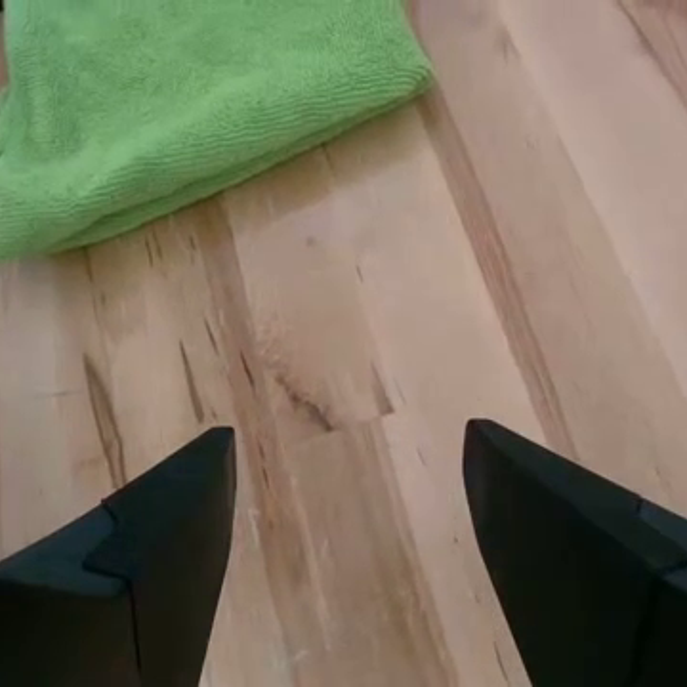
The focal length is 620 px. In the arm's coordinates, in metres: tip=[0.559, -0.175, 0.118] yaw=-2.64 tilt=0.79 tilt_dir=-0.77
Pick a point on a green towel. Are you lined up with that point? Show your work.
Green towel: pixel (168, 94)
Where the gripper would land, going straight down: (425, 526)
Error right in the picture ≈ -0.093 m
Error up in the picture ≈ 0.186 m
Picture right, in the arm's axes = (cos(yaw), sin(yaw)) = (cos(-2.64), sin(-2.64)) = (-0.877, -0.481)
Picture up, in the arm's axes = (-sin(yaw), cos(yaw)) = (0.481, -0.877)
Move = error right × picture right + error up × picture up = -0.093 × (-0.877, -0.481) + 0.186 × (0.481, -0.877) = (0.171, -0.118) m
Goal = tip + move = (0.559, -0.175) + (0.171, -0.118) = (0.730, -0.293) m
Distance to move = √(0.171² + (-0.118)²) = 0.208 m
Lined up (within 0.02 m)? 0.208 ≥ 0.02, so no
